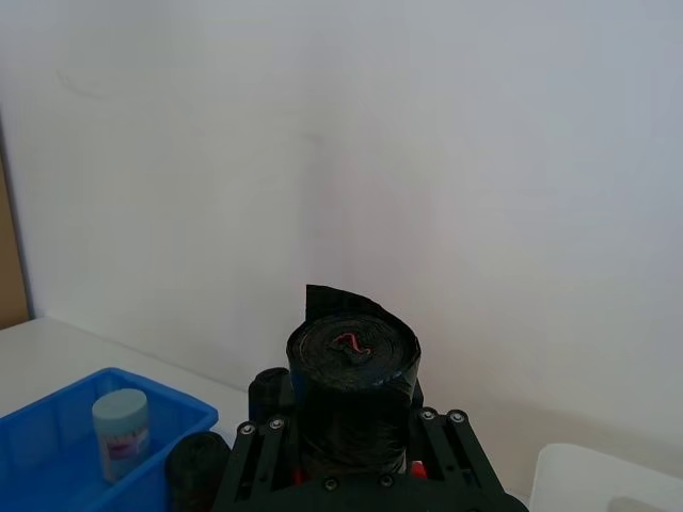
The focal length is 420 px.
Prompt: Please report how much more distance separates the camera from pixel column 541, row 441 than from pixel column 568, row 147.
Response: 6.8 cm

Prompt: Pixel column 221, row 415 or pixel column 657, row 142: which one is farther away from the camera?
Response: pixel column 221, row 415

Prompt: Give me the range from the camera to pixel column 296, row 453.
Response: 13.7 cm

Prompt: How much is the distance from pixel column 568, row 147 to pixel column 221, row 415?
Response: 49.3 cm

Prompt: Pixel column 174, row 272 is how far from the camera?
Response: 59.8 cm

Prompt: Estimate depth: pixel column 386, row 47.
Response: 39.8 cm

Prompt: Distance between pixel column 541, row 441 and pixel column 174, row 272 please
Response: 50.1 cm

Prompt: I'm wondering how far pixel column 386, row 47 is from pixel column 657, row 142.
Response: 24.2 cm

